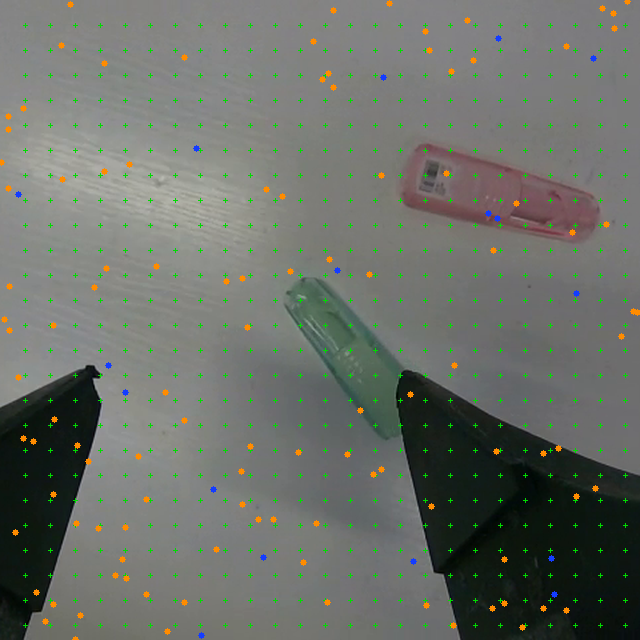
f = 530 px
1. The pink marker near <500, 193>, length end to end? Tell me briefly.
The maximum extent of the pink marker near <500, 193> is roughly 8.6 cm.
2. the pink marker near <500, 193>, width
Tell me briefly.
Edge to edge, the pink marker near <500, 193> spans 2.6 cm.
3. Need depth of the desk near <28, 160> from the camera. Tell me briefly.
Relative to the camera, the desk near <28, 160> sits at a depth of 25.5 cm.
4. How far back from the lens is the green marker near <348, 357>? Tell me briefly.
From where the picture was taken, the green marker near <348, 357> is about 24.1 cm away.
